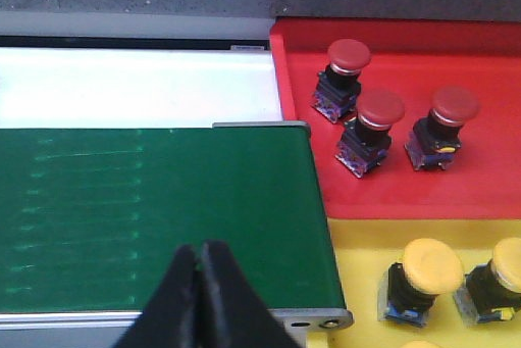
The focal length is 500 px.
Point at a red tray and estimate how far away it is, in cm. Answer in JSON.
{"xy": [419, 55], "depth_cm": 55.5}
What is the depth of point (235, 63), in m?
0.550
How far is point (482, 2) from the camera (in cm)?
49.5
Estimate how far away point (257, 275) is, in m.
0.323
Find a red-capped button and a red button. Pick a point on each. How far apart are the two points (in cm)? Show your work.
Red-capped button: at (349, 54), depth ≈ 44.4 cm
Red button: at (380, 108), depth ≈ 40.3 cm
Gap in the image plane ≈ 5.2 cm
Depth gap = 44.4 − 40.3 = 4.1 cm
Distance = √(gap in the image plane² + depth gap²) = √(5.2² + 4.1²) = 6.6 cm
